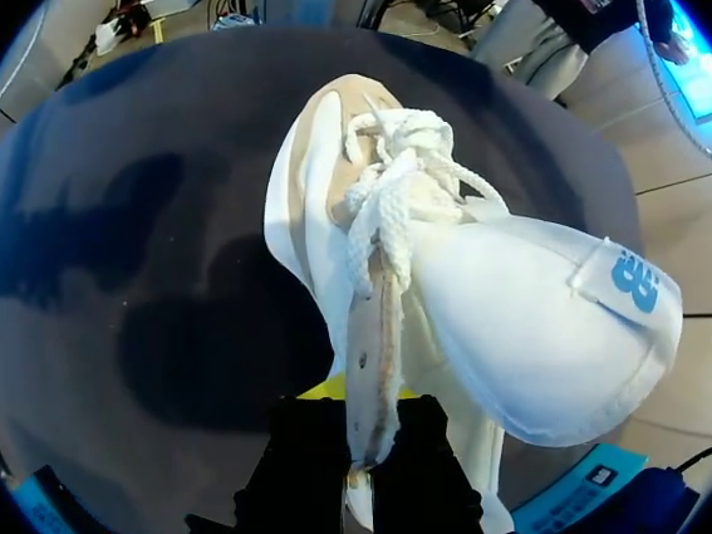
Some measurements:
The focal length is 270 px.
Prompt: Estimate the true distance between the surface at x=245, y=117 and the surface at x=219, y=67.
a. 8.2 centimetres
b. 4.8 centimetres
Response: a.

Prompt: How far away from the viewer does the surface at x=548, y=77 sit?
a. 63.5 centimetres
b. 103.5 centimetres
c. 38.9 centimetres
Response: a.

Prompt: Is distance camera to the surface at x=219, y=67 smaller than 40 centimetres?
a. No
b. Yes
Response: b.

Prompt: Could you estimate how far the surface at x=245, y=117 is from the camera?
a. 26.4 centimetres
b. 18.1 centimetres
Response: b.

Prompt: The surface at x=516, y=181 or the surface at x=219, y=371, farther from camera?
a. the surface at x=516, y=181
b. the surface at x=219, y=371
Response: a.

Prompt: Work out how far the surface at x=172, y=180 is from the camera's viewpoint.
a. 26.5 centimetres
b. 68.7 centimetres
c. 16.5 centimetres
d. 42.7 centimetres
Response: c.

